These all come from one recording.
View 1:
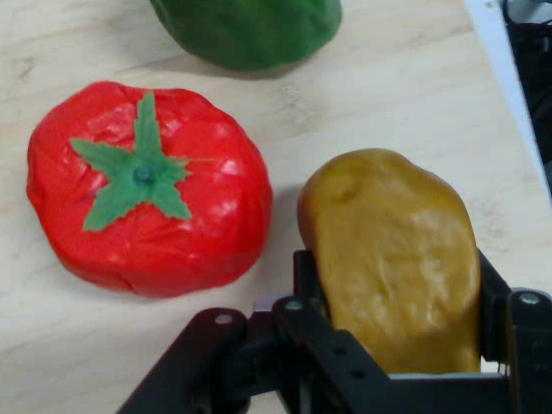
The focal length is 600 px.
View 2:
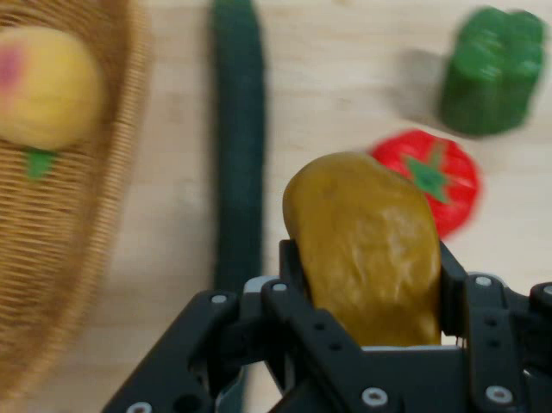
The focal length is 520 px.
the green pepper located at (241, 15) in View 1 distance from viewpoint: 8.5 inches
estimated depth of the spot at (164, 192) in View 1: 7.0 inches
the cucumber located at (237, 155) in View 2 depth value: 13.6 inches
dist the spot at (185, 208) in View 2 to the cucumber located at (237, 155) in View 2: 2.2 inches
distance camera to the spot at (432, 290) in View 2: 6.3 inches
